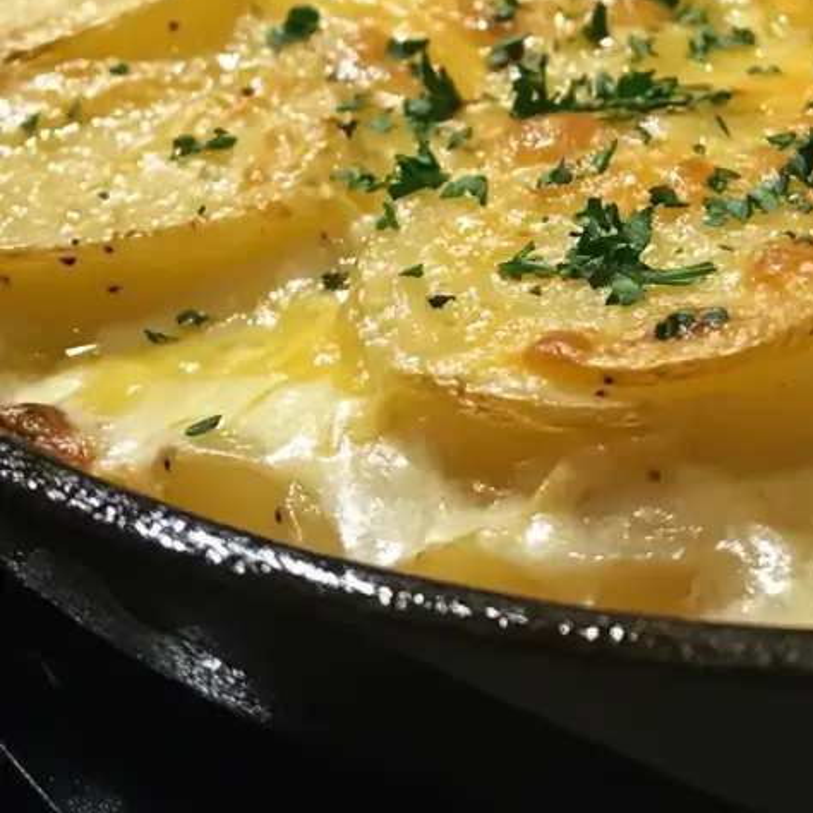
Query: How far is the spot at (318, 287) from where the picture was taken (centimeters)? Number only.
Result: 31.8
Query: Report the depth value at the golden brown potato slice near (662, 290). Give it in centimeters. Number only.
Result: 29.5
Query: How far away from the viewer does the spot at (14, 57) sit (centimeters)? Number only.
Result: 34.5
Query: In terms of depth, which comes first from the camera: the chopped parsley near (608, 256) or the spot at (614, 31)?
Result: chopped parsley near (608, 256)
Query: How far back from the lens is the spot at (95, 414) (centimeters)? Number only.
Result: 30.1
